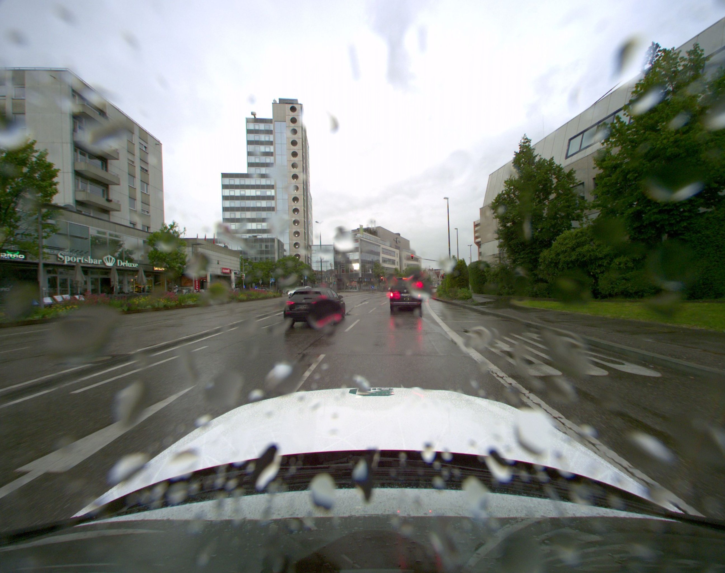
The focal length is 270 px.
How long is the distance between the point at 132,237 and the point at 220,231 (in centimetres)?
1645

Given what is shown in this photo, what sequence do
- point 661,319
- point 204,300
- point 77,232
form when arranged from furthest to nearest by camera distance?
point 77,232 → point 204,300 → point 661,319

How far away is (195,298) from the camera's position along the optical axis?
69.0 ft

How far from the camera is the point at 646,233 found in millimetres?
14032

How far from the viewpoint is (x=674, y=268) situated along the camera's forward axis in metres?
13.1

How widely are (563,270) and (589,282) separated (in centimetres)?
180

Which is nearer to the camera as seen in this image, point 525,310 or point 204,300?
point 525,310

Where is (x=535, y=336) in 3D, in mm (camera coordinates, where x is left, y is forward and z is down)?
(-4742, 7681, 1447)

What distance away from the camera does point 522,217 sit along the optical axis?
19695mm

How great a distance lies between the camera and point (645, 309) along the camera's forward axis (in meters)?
10.4

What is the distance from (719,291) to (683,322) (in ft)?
19.4

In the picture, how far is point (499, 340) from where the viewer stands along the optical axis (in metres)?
7.05

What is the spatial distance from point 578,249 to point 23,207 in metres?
37.5

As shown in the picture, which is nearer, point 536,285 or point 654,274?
point 654,274

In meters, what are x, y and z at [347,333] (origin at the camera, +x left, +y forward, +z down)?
(0.61, 8.36, 1.49)

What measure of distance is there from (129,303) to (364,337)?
16306 millimetres

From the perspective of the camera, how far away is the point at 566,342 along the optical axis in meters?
6.89

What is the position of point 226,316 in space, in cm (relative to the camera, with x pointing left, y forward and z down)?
(693, 1332, 155)

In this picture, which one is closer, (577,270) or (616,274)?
(616,274)

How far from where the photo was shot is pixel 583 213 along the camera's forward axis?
1769 centimetres

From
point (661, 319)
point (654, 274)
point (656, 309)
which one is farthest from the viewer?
point (654, 274)

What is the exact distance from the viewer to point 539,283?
20545 mm

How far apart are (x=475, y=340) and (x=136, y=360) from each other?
25.7ft
